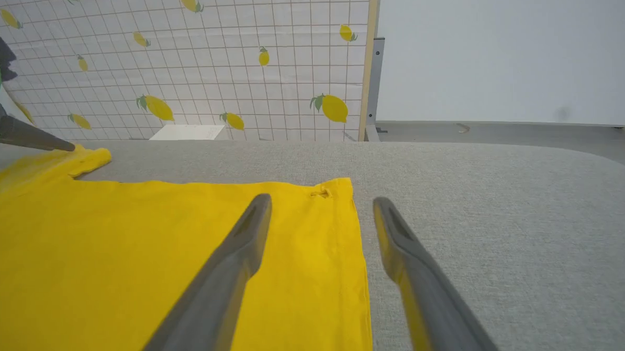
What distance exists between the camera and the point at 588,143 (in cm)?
96.2

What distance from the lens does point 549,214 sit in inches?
8.72

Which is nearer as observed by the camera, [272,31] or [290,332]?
[290,332]

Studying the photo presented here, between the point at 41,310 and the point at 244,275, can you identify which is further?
the point at 41,310

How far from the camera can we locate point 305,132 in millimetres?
880

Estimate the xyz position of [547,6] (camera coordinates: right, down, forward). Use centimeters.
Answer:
(70.3, -50.7, 74.0)

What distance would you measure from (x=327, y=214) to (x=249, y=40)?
2.219 feet

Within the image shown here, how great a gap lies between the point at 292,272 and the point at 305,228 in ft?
0.130

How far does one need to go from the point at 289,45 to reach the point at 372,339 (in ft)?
2.433

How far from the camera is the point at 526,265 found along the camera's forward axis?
0.593ft

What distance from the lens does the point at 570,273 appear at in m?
0.174

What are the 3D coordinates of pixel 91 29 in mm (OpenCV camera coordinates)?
(-651, -434, 735)

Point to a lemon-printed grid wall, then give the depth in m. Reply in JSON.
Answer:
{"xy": [186, 60], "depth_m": 0.772}

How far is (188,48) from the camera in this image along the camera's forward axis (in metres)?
0.750

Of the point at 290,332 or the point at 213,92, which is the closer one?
the point at 290,332

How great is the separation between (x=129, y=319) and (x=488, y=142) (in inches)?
48.22

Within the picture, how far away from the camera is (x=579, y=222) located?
0.215 meters

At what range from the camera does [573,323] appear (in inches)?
5.82
